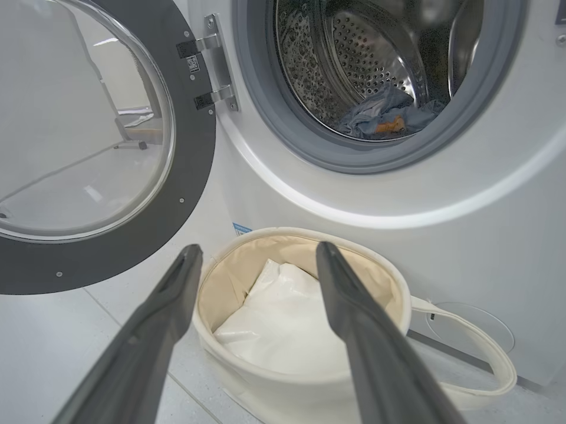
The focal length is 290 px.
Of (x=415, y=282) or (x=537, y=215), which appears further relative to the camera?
(x=415, y=282)

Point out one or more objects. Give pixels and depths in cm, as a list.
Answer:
- washing machine door (60, 259): 37.9 cm
- clothes (384, 115): 48.2 cm

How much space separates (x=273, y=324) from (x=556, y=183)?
1.361 feet

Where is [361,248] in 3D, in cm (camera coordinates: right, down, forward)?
(11.9, 5.6, 46.1)

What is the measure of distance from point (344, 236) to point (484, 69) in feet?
0.959

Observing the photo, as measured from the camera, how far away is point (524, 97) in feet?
0.891

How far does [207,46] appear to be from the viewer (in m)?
0.430

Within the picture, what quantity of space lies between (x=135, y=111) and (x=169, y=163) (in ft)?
0.294

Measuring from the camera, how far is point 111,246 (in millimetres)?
423

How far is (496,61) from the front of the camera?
0.876 feet

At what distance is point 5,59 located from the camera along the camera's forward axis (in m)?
0.284

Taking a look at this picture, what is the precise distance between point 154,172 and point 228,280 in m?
0.224

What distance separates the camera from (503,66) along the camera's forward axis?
0.268 metres

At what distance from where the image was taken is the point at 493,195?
0.324 meters

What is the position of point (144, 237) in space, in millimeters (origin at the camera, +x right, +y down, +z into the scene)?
(-225, 42, 456)

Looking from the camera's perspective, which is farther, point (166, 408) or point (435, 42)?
point (435, 42)

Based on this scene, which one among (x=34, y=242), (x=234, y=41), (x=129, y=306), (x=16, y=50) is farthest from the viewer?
(x=129, y=306)

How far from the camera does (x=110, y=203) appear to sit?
0.410 meters
